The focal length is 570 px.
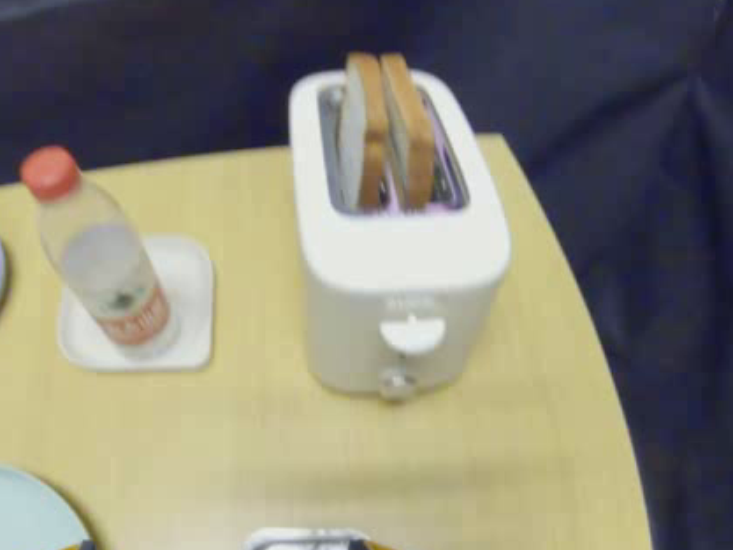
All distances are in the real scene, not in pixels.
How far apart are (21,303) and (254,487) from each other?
301 mm

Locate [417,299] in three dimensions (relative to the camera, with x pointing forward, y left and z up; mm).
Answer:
(304, -28, -15)

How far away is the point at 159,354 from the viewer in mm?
422

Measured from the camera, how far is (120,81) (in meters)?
0.59

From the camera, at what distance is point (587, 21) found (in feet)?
2.02

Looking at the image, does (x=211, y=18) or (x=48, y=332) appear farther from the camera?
(x=211, y=18)

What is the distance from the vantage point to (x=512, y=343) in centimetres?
45.4

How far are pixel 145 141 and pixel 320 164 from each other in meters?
0.42

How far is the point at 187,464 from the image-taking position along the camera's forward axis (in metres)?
0.37

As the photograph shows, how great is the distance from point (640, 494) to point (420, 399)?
0.20 metres

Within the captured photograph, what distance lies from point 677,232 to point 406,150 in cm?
64.2

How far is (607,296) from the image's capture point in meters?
0.97

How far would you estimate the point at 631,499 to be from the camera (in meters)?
0.37

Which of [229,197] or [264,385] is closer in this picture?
[264,385]

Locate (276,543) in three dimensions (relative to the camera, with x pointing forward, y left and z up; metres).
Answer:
(0.335, 0.051, -0.205)

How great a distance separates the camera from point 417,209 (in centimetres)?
34.6

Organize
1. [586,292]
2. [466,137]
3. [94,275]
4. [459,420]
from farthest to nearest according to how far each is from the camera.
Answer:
[586,292] > [459,420] > [466,137] > [94,275]

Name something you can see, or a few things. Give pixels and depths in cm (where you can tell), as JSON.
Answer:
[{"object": "white toaster", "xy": [399, 259], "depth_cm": 30.2}, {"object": "pale wood-grain desk", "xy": [210, 441], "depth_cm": 38.7}, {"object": "clear plastic bottle", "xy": [101, 259]}]
